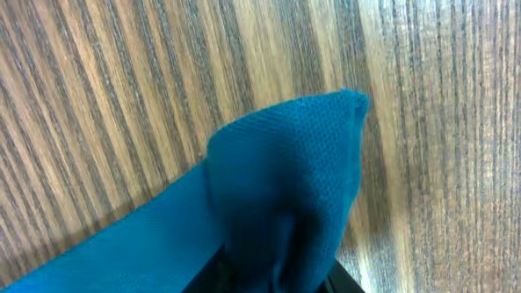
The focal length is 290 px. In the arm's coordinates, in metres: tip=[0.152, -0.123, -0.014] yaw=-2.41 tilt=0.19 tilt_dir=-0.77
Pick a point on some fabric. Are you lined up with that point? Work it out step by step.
Fabric: pixel (260, 201)
Where the gripper would land: (278, 249)
Error right in the image: about -0.005 m
Error up in the image: about 0.023 m
Image right, in the arm's axes = (cos(yaw), sin(yaw)) = (cos(-2.41), sin(-2.41)) = (-0.744, -0.668)
Image up, in the arm's axes = (-sin(yaw), cos(yaw)) = (0.668, -0.744)
Move = error right * image right + error up * image up = -0.005 * (-0.744, -0.668) + 0.023 * (0.668, -0.744) = (0.019, -0.014) m
Goal = tip + move = (0.152, -0.123) + (0.019, -0.014) = (0.171, -0.137) m
Distance to move = sqrt(0.019^2 + (-0.014)^2) = 0.024 m
Lined up (within 0.02 m)? 0.024 >= 0.02, so no
